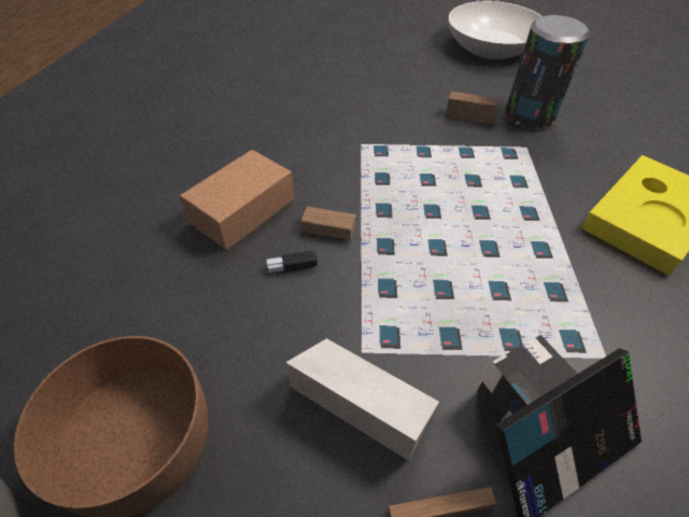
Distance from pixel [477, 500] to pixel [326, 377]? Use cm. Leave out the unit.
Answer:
13.2
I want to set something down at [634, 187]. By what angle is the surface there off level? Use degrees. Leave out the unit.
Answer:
0
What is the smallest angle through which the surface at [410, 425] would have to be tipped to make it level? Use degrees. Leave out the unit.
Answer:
38
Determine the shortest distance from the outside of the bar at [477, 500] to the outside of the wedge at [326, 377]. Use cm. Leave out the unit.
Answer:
2.9
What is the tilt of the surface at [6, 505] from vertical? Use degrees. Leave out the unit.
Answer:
7
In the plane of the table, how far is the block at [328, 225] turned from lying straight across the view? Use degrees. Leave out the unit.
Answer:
13
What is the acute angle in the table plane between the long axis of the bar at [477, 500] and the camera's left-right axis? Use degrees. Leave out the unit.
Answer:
10
